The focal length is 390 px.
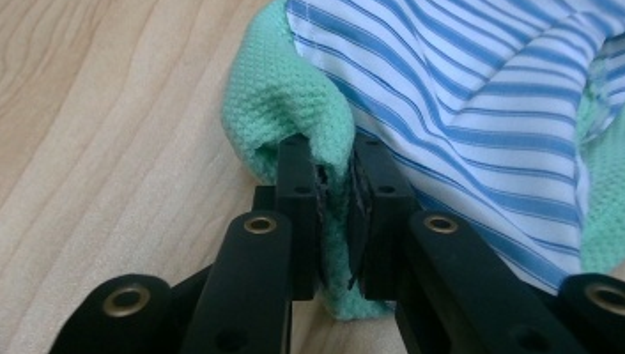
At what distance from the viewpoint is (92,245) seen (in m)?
0.10

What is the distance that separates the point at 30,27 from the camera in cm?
13.2

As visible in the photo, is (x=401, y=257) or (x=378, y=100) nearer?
(x=401, y=257)

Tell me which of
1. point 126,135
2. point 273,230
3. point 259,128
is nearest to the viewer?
point 273,230

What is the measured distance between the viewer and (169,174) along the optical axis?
0.380 ft

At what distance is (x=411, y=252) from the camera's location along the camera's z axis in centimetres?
7.1

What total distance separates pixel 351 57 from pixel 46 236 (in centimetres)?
9.9

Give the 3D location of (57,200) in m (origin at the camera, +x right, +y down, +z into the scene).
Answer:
(-0.074, 0.007, 0.109)

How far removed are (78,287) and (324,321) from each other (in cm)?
6.6

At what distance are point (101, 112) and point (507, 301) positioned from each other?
12.3 centimetres

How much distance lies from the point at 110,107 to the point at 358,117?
3.17 inches

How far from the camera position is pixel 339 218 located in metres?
0.10

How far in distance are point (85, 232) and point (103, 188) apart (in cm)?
1.4

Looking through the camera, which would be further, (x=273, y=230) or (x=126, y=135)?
(x=126, y=135)

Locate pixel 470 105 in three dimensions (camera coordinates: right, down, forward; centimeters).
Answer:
(4.8, -2.2, 11.9)

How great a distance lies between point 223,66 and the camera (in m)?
0.13

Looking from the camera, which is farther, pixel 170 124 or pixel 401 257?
pixel 170 124

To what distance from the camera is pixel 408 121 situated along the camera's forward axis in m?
0.10

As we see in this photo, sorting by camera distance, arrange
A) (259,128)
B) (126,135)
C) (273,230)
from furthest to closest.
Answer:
1. (126,135)
2. (259,128)
3. (273,230)

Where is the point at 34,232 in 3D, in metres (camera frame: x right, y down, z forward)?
(-0.078, 0.016, 0.105)

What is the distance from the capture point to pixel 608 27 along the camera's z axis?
0.13 m

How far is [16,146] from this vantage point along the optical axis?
11.5 cm

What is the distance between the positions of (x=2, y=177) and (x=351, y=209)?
10.3cm
